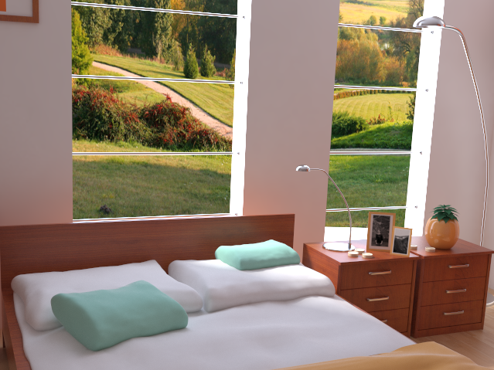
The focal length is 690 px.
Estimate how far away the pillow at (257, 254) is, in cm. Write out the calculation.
Endpoints: (216, 258), (293, 249)
True span ≈ 36.5 cm
Span in the image = sqrt((293 - 216)^2 + (258 - 249)^2) = 78 px
Depth = focal length * true span / span in the image = 690 * 36.5 / 78 = 322.9 cm
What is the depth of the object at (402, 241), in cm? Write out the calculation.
Endpoints: (403, 227), (400, 255)
True span ≈ 13.6 cm
Span in the image = sqrt((403 - 400)^2 + (255 - 227)^2) = 28 px
Depth = focal length * true span / span in the image = 690 * 13.6 / 28 = 335.1 cm
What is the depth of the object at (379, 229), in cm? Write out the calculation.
Endpoints: (380, 212), (380, 250)
True span ≈ 18.9 cm
Span in the image = 250 - 212 = 38 px
Depth = focal length * true span / span in the image = 690 * 18.9 / 38 = 343.2 cm
